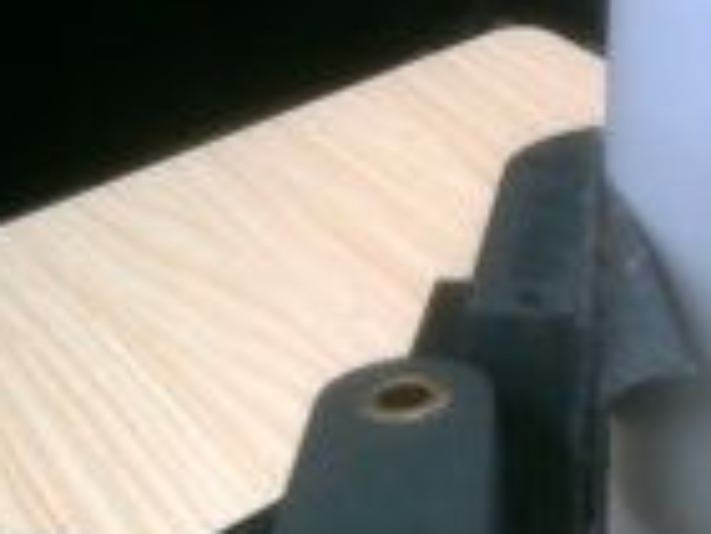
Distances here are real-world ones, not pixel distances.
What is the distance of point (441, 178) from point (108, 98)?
64.3cm

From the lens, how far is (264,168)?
1.689ft

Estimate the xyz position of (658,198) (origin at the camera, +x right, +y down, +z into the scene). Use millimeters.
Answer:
(24, -5, 85)

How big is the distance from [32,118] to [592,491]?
1.017m

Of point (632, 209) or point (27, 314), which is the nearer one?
point (632, 209)

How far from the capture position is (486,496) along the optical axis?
0.204 ft

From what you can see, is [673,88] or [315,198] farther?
[315,198]

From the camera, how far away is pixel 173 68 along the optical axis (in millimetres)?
1095

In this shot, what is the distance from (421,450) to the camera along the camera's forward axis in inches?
2.62

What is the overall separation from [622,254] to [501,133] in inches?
17.06

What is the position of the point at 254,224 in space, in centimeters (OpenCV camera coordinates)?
(-3.9, -1.9, 48.5)

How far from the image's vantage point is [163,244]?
0.484m

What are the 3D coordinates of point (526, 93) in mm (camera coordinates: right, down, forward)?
(84, -85, 536)

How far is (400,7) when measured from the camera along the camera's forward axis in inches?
48.64

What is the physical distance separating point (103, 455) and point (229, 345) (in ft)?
0.188

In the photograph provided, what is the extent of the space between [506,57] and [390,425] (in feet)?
1.688

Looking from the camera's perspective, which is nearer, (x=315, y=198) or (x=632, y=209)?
(x=632, y=209)

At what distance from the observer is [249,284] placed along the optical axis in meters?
0.454

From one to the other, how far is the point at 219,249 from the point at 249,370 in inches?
2.91

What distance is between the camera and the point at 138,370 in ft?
1.396

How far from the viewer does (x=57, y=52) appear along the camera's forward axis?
102.4cm
